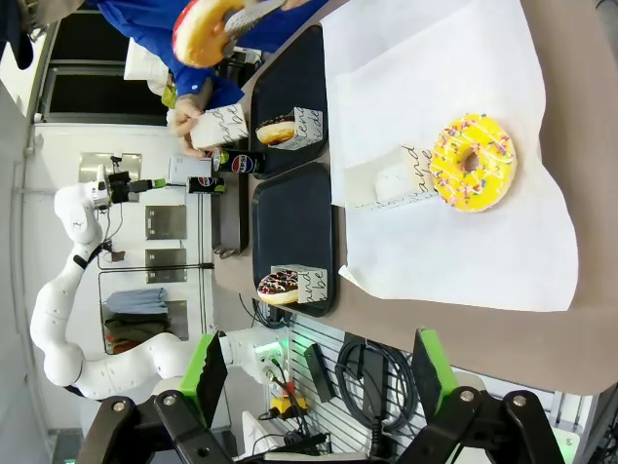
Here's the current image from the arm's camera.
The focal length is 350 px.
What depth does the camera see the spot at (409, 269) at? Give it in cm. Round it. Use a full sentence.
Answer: Relative to the camera, the spot at (409, 269) sits at a depth of 40 cm.
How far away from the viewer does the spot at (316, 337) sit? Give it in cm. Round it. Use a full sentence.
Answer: From the viewpoint of this photo, the spot at (316, 337) is 89 cm away.
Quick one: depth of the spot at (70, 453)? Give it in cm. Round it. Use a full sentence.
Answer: The spot at (70, 453) sits 265 cm from the camera.
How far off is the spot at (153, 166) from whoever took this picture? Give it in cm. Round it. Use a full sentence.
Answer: The estimated depth of the spot at (153, 166) from the camera is 373 cm.
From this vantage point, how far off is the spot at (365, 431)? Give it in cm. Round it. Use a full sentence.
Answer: The camera is separated from the spot at (365, 431) by 72 cm.
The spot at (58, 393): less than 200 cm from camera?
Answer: no
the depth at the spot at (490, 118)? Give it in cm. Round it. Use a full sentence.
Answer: The spot at (490, 118) sits 30 cm from the camera.
